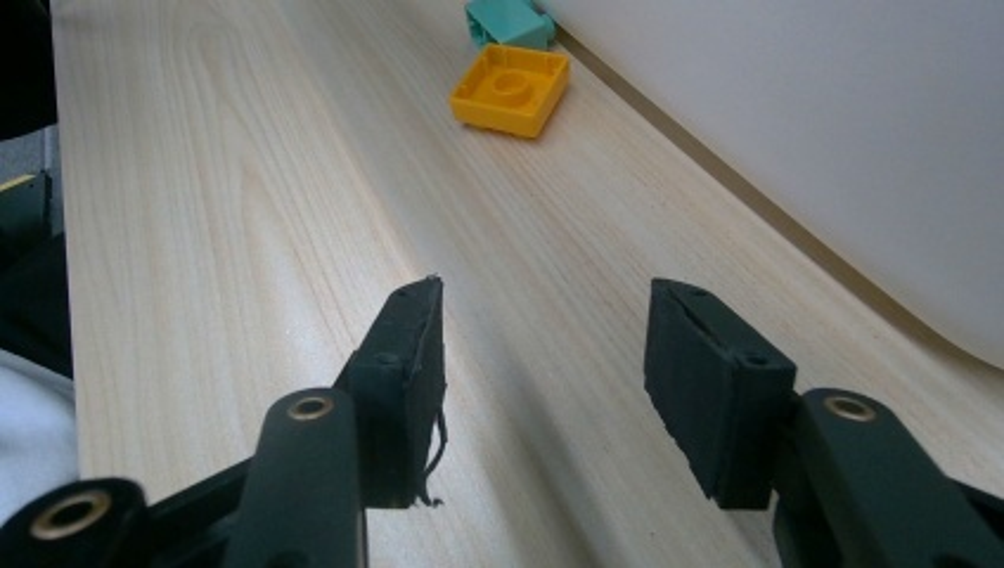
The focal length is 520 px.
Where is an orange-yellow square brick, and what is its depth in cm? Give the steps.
Pixel: (507, 93)
Endpoints: (465, 78), (557, 98)
Span in the image = sqrt((557 - 465)^2 + (98 - 78)^2) = 94 px
Actual span ≈ 3.3 cm
Depth = focal length * actual span / span in the image = 520 * 3.3 / 94 = 18.3 cm
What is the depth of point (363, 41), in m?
0.223
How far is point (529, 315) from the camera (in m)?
0.142
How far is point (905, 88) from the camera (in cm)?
9.1
